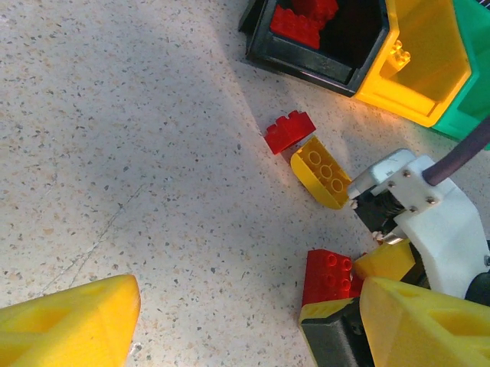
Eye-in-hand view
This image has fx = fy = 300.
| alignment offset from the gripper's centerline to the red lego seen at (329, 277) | right by 2.5 inches, then down by 4.0 inches |
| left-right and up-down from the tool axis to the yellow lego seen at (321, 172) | right by 2.6 inches, then down by 1.7 inches |
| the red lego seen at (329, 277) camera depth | 9.3 inches |
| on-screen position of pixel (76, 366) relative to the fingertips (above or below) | below |
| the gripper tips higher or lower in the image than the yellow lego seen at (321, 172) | lower |
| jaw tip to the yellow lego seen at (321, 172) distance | 7.8 inches |
